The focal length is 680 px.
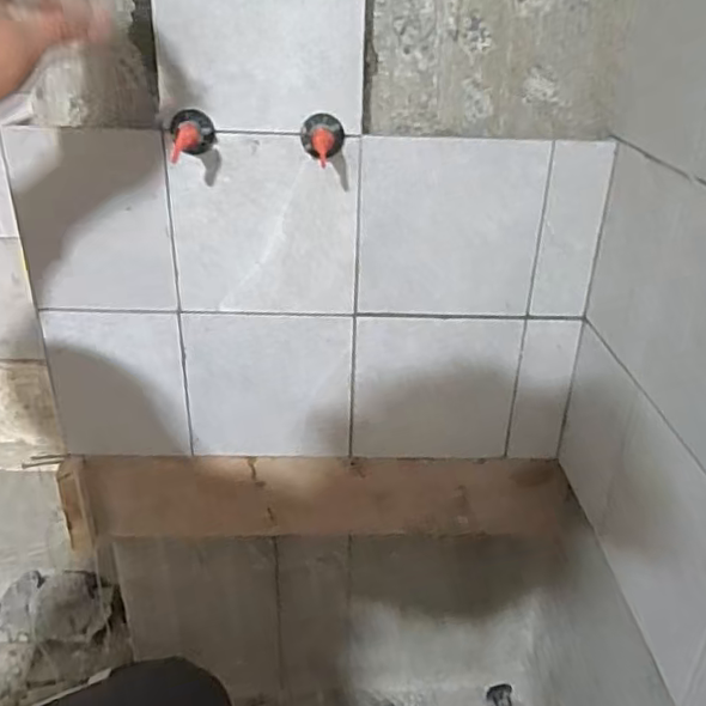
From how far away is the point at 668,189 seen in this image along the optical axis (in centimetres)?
45.0

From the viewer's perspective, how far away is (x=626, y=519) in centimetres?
50.9

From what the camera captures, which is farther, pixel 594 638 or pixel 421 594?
pixel 421 594

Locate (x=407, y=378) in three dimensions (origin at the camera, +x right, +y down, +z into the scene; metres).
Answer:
(0.050, 0.023, 0.619)

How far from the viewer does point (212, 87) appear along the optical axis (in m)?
0.500

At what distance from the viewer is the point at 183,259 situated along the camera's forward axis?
55.9 cm

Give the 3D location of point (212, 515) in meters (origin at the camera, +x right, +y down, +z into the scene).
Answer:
(-0.139, 0.161, 0.674)

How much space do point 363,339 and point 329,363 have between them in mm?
39

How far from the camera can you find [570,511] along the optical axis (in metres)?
0.683

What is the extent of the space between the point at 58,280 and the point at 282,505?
29.8 cm

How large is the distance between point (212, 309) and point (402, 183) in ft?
0.627

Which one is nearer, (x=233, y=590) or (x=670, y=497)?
(x=670, y=497)

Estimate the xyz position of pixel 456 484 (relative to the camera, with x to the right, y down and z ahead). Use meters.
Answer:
(0.103, 0.131, 0.677)

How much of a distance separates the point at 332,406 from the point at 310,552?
0.640 feet

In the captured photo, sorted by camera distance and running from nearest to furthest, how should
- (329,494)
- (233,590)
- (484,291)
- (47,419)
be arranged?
(484,291) → (329,494) → (233,590) → (47,419)

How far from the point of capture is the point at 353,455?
2.139ft

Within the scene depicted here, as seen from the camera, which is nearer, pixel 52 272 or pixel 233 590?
pixel 52 272

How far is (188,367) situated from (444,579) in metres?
0.374

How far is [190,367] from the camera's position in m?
0.606

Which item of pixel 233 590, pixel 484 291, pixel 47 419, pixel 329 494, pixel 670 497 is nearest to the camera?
pixel 670 497

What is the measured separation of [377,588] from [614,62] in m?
0.569

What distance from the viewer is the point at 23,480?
2.899ft

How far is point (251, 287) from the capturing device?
0.571 meters
